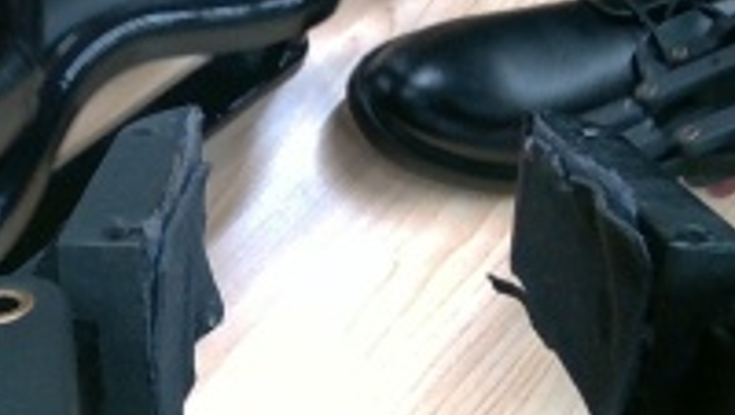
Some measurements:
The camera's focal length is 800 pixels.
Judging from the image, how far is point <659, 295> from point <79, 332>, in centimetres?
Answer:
5.6 centimetres
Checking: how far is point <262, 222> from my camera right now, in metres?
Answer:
0.365 metres
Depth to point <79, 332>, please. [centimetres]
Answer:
7.5 centimetres
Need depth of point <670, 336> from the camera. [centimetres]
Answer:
8.1 centimetres
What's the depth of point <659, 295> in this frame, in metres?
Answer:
0.079 metres
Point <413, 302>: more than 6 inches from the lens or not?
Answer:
yes
